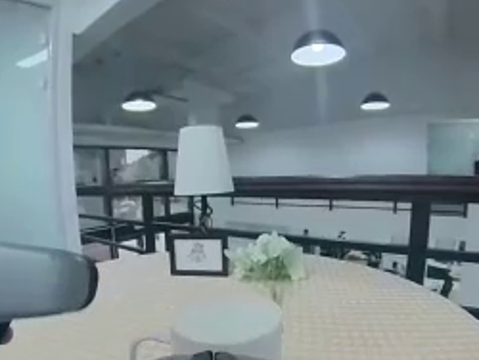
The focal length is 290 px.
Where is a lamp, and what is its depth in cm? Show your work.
Position in the image: (202, 173)
Edges: (177, 178), (230, 178)
Apparent size = 230 - 177 = 53 px
Physical size ≈ 13.4 cm
Depth = focal length · physical size / apparent size = 290 · 13.4 / 53 = 73.3 cm
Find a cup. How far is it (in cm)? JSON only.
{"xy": [244, 326], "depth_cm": 18.1}
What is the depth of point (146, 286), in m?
0.67
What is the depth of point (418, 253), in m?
0.79
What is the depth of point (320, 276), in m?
0.67
